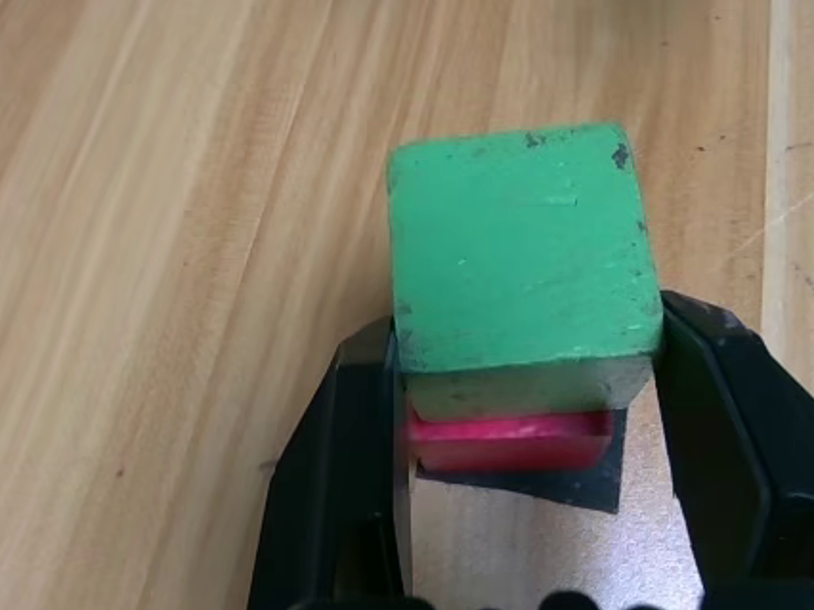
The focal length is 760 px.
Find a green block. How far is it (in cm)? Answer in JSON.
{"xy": [528, 299], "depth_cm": 11.5}
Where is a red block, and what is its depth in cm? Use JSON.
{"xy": [556, 440], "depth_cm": 14.3}
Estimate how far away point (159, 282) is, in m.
0.208
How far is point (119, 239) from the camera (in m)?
0.213
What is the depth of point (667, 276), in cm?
20.4
